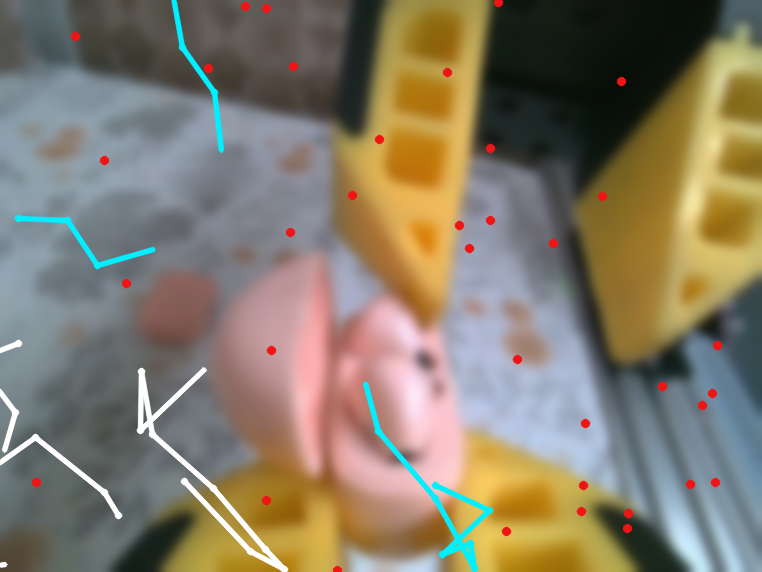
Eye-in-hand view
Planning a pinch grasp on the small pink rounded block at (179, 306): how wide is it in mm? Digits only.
45
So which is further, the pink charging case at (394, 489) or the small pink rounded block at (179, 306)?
small pink rounded block
